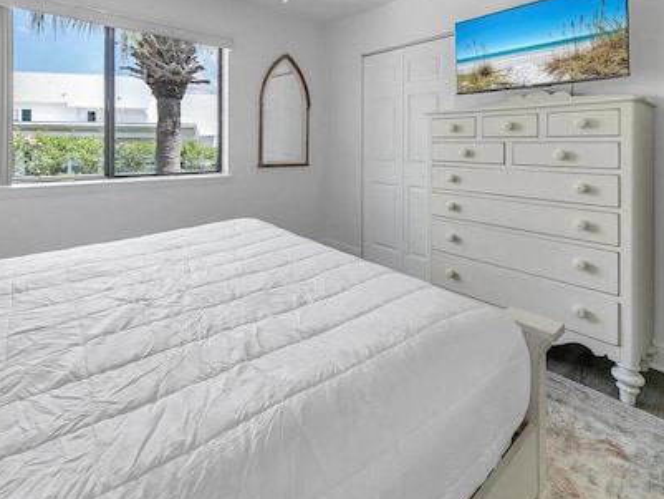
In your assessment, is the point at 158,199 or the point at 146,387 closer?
the point at 146,387

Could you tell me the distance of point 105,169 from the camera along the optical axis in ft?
10.2

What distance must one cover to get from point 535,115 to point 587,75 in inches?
16.5

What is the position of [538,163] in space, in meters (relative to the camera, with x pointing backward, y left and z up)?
(-2.42, -1.11, 0.48)

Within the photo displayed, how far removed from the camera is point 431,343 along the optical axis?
3.58 ft

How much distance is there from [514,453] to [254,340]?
0.77 meters

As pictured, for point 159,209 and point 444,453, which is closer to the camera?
point 444,453

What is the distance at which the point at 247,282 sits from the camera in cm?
147

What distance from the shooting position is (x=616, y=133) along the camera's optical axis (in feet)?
7.01

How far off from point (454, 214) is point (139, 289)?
6.74 feet

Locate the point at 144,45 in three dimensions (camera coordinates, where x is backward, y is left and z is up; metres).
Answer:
(-3.15, 1.46, 1.59)

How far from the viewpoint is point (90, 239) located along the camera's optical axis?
2.92 metres

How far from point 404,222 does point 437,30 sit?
5.20ft

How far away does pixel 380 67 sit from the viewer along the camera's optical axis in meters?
3.83

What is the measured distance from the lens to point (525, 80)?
2.74m

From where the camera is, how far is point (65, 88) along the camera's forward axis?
2.85 meters

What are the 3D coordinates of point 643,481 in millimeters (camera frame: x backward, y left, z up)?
(-1769, -1120, -829)

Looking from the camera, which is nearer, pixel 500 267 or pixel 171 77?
pixel 500 267

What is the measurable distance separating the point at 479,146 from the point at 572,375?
53.7 inches

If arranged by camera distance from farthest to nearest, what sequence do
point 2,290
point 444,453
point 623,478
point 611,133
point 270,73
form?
1. point 270,73
2. point 611,133
3. point 623,478
4. point 2,290
5. point 444,453

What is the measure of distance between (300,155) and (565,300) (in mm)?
2669

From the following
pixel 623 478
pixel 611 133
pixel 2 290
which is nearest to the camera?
pixel 2 290

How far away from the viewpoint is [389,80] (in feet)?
12.4
